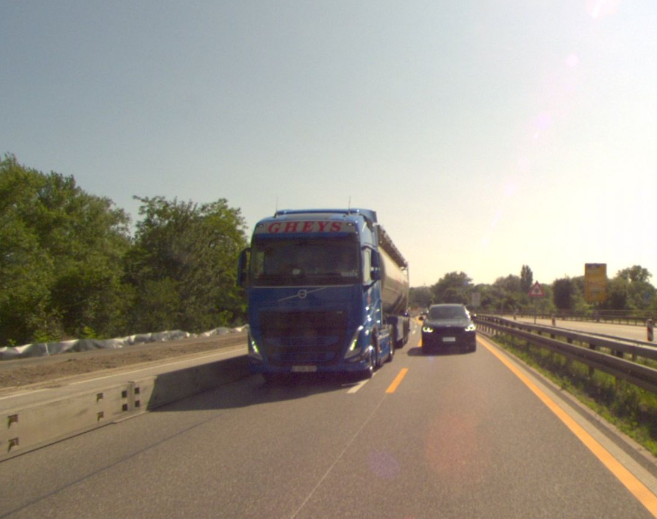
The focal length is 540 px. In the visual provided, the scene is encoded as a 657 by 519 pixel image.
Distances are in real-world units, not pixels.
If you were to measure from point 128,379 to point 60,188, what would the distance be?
77456 millimetres

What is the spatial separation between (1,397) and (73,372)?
342cm

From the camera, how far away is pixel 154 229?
41.3 meters

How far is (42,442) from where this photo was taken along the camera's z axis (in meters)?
7.24

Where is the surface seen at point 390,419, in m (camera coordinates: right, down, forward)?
(0.99, 2.42, 8.07)

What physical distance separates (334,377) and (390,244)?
18.4 ft

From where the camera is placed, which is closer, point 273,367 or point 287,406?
point 287,406

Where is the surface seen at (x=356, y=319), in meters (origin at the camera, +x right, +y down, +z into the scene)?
(0.66, 1.22, 11.02)

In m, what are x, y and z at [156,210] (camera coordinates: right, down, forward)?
(-11.05, -3.15, 41.92)

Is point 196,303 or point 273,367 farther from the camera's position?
point 196,303

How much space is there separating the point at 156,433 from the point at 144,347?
18.1m

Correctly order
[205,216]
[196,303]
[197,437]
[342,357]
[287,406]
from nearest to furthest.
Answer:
[197,437]
[287,406]
[342,357]
[196,303]
[205,216]

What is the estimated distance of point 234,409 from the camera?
387 inches

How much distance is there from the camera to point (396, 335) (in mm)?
17788

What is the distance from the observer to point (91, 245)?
90.9 meters

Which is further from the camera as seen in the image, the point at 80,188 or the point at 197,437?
the point at 80,188

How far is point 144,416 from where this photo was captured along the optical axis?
931 cm

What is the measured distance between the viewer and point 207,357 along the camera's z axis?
71.3 ft

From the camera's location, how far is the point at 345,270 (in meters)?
12.2

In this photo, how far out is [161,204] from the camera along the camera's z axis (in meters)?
42.4

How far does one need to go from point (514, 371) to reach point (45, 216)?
77579 millimetres

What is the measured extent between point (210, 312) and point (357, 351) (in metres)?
35.3

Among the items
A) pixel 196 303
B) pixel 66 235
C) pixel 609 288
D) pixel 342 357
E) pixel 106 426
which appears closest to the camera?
pixel 106 426
